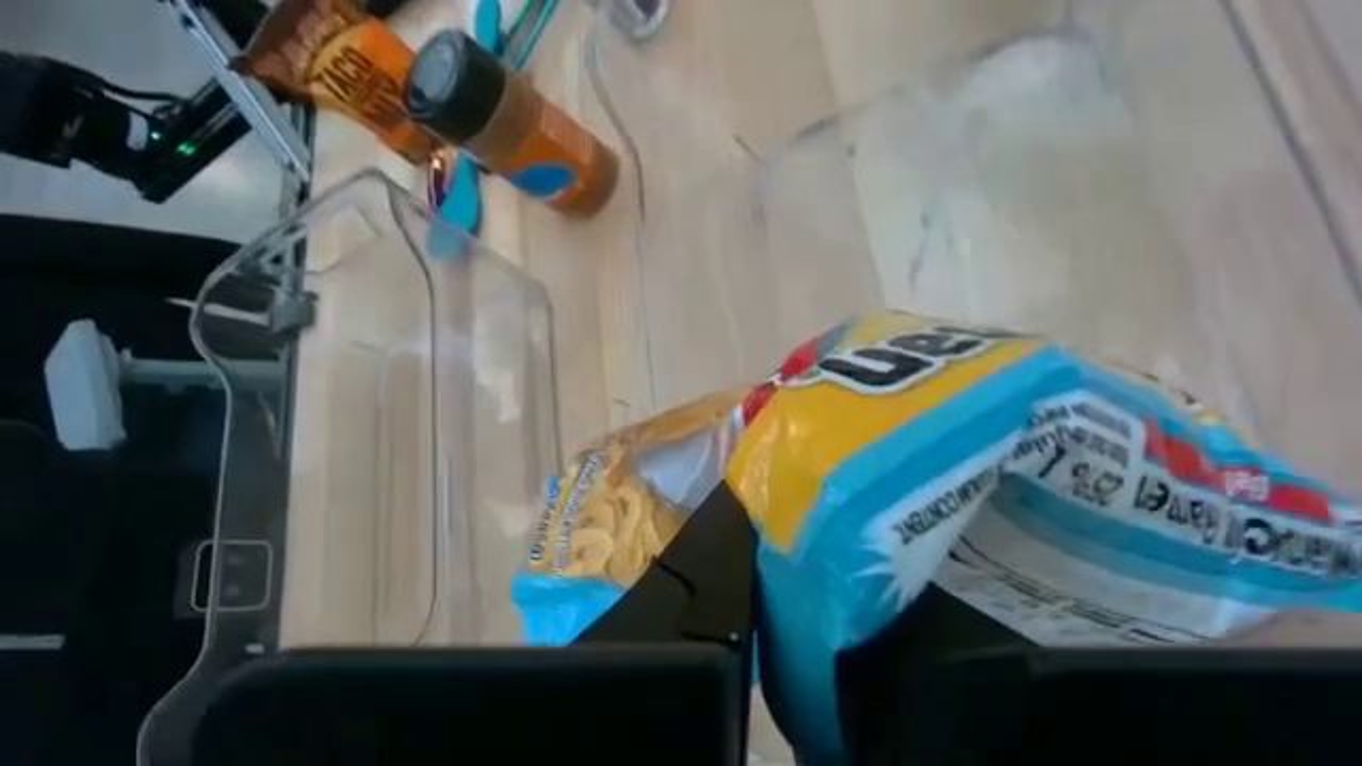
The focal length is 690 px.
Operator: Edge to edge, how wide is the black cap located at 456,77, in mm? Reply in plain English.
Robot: Measured across, the black cap located at 456,77 comes to 41 millimetres.
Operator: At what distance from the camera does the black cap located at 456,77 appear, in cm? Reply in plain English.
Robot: The estimated depth of the black cap located at 456,77 from the camera is 29.0 centimetres.
